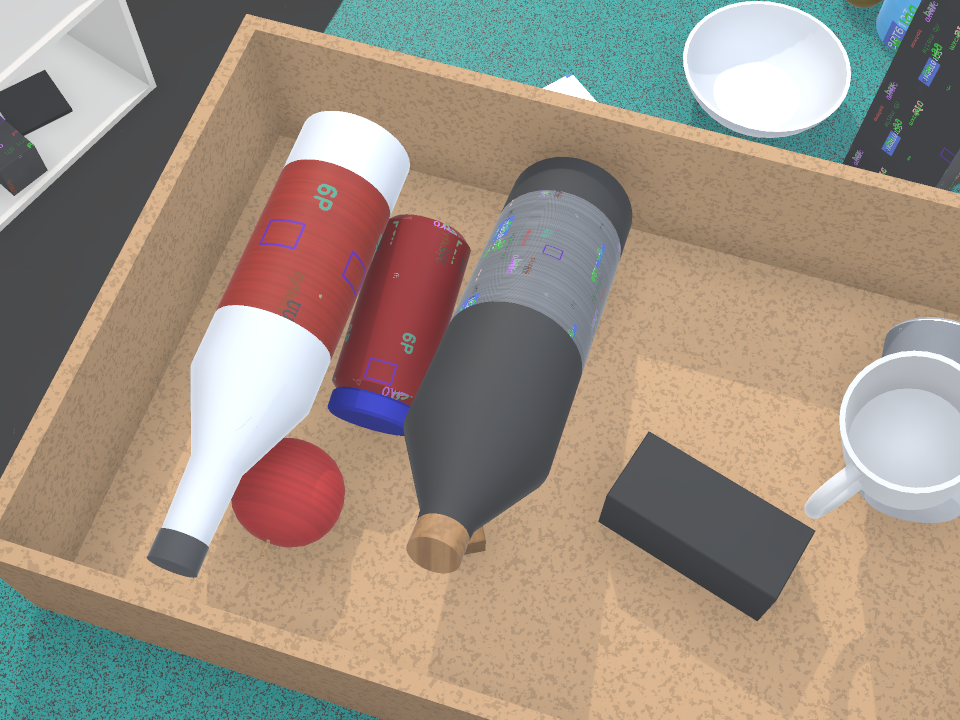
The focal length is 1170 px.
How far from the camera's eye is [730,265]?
85.4 centimetres

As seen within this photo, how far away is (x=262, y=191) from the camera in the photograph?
0.879m

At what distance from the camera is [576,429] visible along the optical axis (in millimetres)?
795

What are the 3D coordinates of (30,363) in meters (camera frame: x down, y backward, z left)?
(0.006, -1.855, 0.715)

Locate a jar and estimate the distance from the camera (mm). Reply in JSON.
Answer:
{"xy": [398, 322], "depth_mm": 748}

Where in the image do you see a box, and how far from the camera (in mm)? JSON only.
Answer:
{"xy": [705, 526], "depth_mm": 710}

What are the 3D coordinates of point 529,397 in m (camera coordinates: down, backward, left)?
(0.021, -0.645, -0.027)

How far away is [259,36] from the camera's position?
803 mm

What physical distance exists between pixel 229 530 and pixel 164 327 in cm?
14.5

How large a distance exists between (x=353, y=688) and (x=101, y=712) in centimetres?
17.9

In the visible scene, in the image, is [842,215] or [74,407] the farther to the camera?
[842,215]

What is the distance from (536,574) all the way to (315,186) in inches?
11.14

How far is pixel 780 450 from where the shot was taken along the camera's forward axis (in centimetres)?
78.9

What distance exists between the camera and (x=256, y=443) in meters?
0.677

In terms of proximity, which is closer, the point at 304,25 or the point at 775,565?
the point at 775,565

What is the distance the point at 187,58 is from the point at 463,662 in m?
1.678

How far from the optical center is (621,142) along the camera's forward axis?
784 mm

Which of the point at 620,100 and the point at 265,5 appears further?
the point at 265,5

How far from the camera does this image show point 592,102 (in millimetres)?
773
